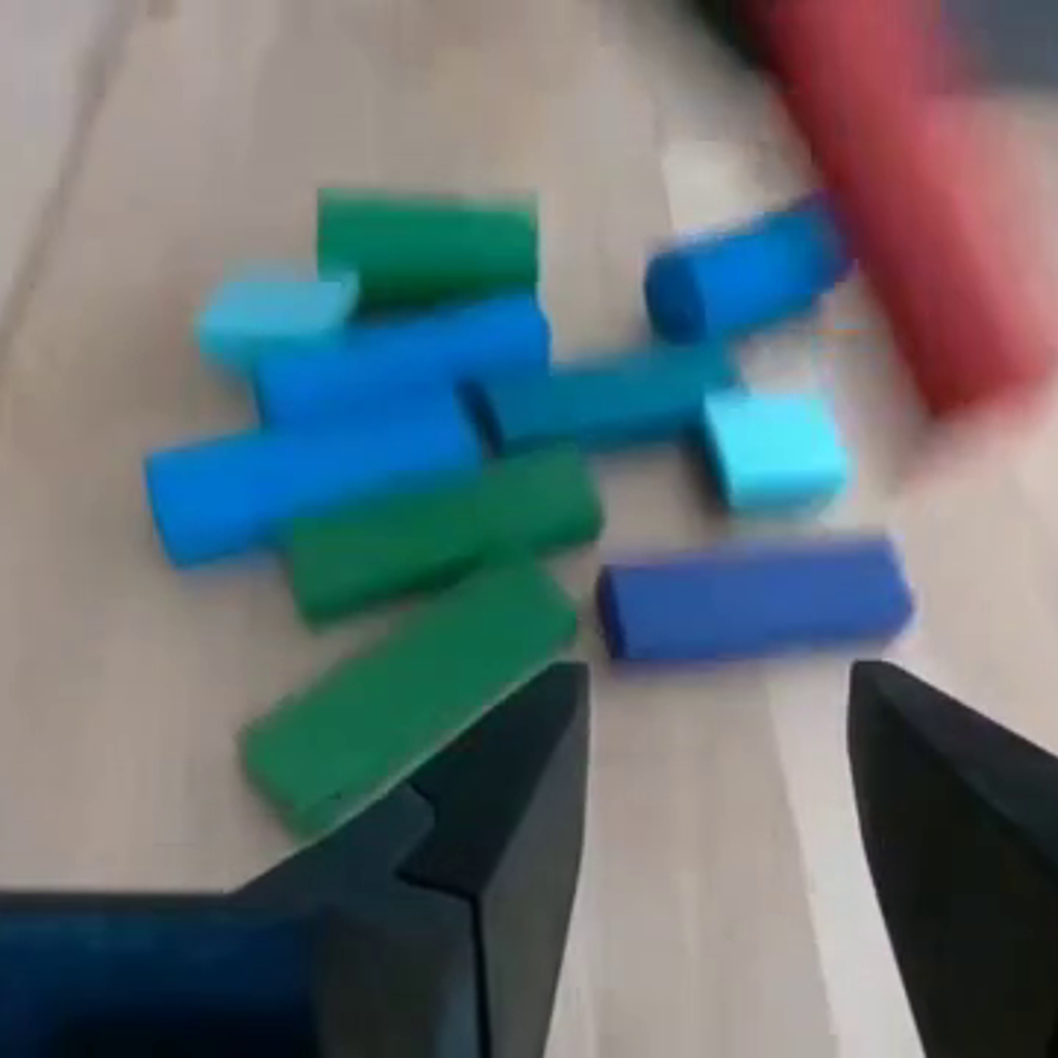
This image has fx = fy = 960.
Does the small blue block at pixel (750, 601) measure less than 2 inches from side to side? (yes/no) Yes.
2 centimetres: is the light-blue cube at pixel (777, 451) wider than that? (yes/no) Yes.
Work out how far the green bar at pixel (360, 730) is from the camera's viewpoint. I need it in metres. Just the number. 0.191
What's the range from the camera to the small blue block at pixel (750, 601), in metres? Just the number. 0.226
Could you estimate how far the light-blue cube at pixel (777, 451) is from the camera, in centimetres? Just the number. 25.0
